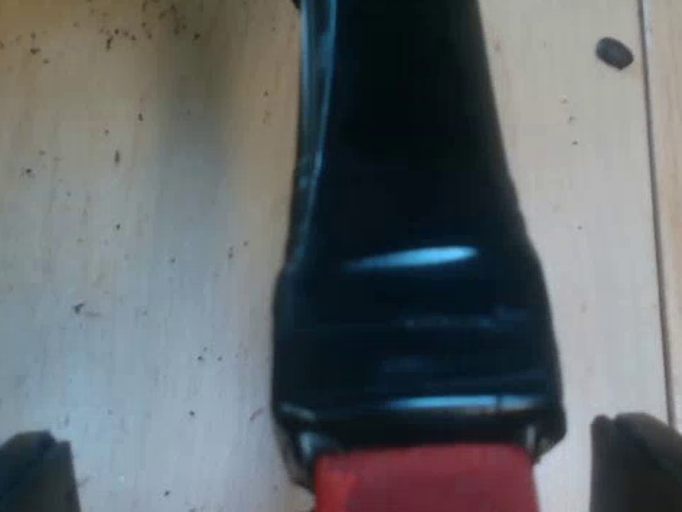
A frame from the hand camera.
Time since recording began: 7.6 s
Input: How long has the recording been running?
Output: The recording has been running for 7.6 seconds.
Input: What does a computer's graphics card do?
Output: It produces the images and video that are shown on the screen.
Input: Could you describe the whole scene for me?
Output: A glossy black object with a red part at its near end stretches over a pale wooden surface. Dark crumbs are scattered around, mostly on the left, and a small dark oval lump sits at the upper right. Dark gripper tips show at the two lower corners.
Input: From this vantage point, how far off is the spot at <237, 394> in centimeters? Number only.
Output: 27
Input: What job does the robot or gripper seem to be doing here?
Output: It may be cleaning up the dark crumbs on the wooden surface with a black tool, though the photo doesn't make that certain.
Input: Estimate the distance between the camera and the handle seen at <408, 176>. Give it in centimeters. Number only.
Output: 10
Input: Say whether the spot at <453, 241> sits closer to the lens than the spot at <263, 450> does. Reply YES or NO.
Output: YES
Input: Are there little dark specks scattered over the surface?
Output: Yes, there are.
